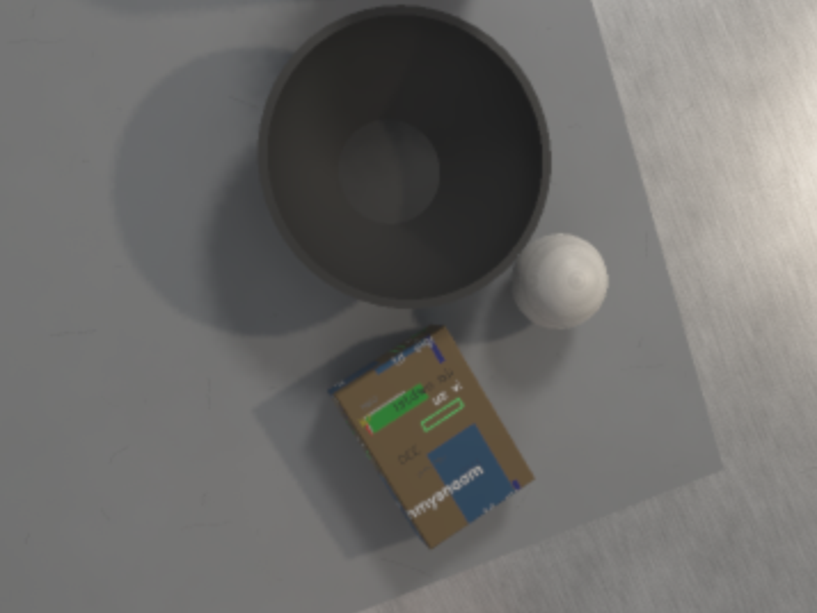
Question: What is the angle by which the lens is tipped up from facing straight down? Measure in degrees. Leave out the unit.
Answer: 13

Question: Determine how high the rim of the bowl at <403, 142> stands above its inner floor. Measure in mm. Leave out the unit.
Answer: 40

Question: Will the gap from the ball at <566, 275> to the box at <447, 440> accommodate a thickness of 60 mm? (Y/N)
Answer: N.

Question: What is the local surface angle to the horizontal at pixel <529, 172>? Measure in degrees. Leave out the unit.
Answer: 60

